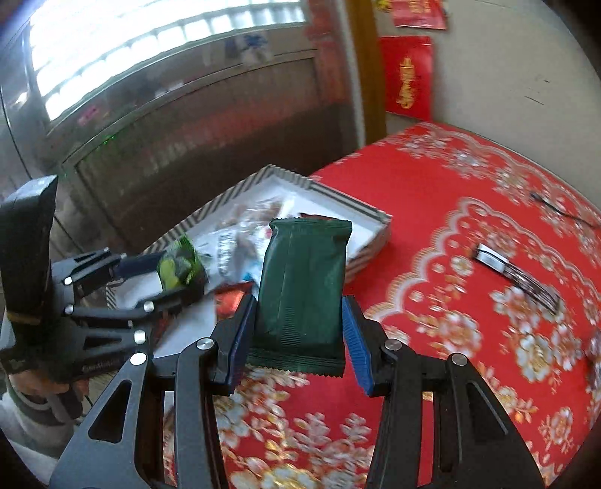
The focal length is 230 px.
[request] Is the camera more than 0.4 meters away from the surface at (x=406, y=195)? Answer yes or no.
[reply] No
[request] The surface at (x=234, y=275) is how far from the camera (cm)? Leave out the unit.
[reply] 25
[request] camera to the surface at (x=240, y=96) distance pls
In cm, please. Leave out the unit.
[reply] 41
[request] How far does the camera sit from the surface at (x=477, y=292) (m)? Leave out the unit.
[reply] 0.18
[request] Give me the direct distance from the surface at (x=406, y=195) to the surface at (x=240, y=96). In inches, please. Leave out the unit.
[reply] 15
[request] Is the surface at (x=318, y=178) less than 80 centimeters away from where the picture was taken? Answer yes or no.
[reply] Yes
